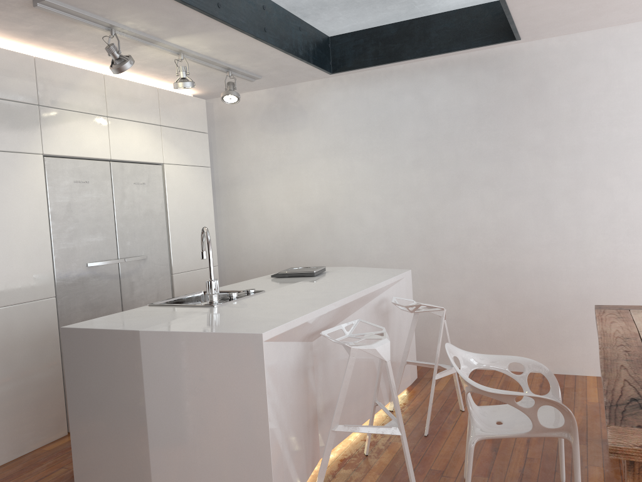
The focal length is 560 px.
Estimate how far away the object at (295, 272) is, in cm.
399.4
